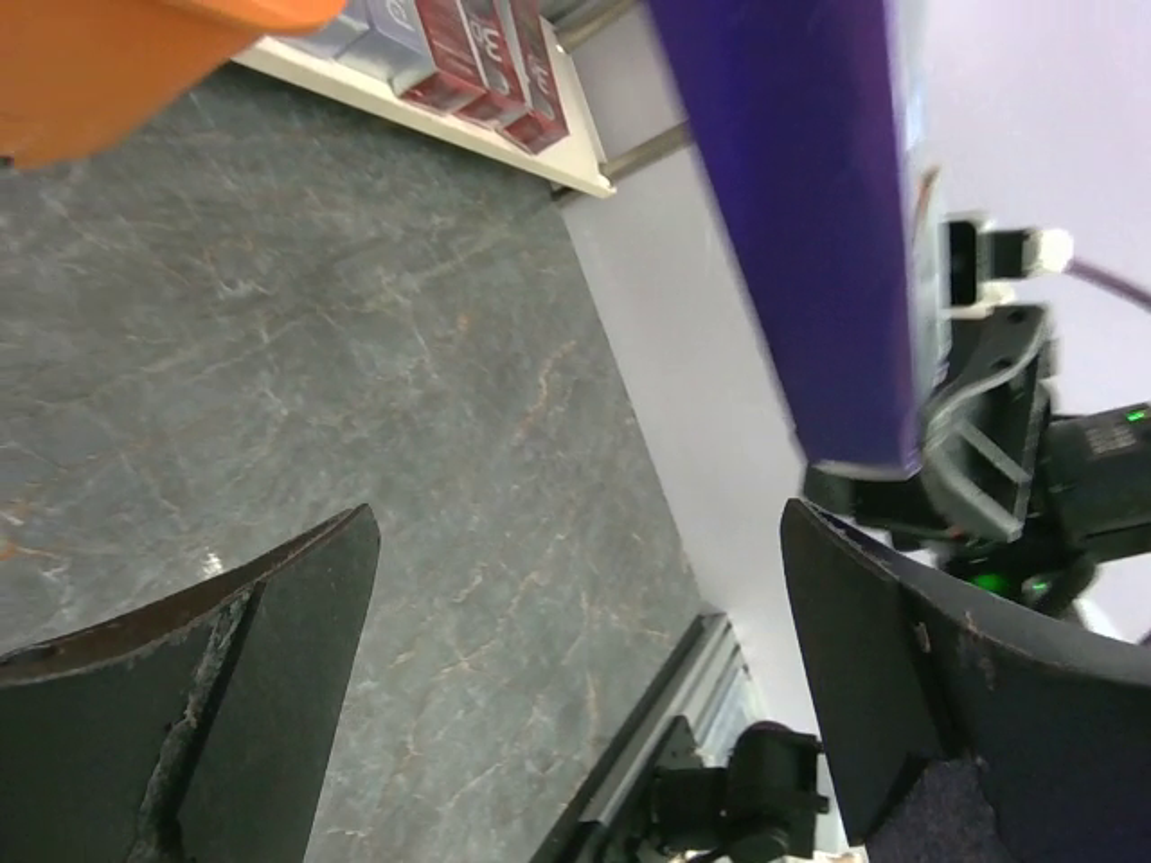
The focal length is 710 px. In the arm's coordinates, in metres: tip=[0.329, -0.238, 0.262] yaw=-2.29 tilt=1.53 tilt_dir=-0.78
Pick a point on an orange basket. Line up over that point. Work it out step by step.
Orange basket: at (90, 67)
Going straight down, the gripper lands at: (38, 699)
Error right in the picture ≈ -0.104 m, after correcting for the viewing angle (in raw pixels, the point is right of the landing spot)
Error up in the picture ≈ 0.179 m
Picture right, in the arm's axes = (cos(yaw), sin(yaw)) = (cos(-2.29), sin(-2.29)) = (-0.659, -0.752)
Picture up, in the arm's axes = (-sin(yaw), cos(yaw)) = (0.752, -0.659)
Move = error right · picture right + error up · picture up = -0.104 · (-0.659, -0.752) + 0.179 · (0.752, -0.659) = (0.203, -0.040) m
Target = tip + move = (0.329, -0.238) + (0.203, -0.040) = (0.532, -0.278) m
Distance to move = √(0.203² + (-0.040)²) = 0.207 m
Lined up already (within 0.02 m)? 0.207 ≥ 0.02, so no
